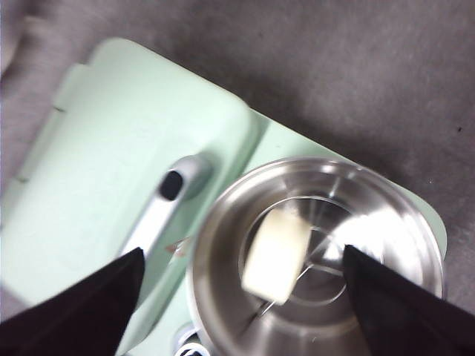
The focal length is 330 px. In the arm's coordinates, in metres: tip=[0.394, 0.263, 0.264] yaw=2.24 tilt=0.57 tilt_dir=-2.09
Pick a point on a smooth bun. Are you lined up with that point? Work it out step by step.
Smooth bun: pixel (275, 255)
Where the gripper would land: (277, 244)
Gap right in the picture ≈ -0.001 m
Gap up in the picture ≈ -0.007 m
Picture right, in the arm's axes = (cos(yaw), sin(yaw)) = (cos(2.24), sin(2.24)) = (-0.620, 0.784)
Picture up, in the arm's axes = (-sin(yaw), cos(yaw)) = (-0.784, -0.620)
Move = gap right × picture right + gap up × picture up = -0.001 × (-0.620, 0.784) + (-0.007) × (-0.784, -0.620) = (0.006, 0.004) m
Target = tip + move = (0.394, 0.263) + (0.006, 0.004) = (0.400, 0.267) m
Distance to move = √(0.006² + 0.004²) = 0.007 m
Lined up (within 0.02 m)? 0.007 < 0.02, so yes
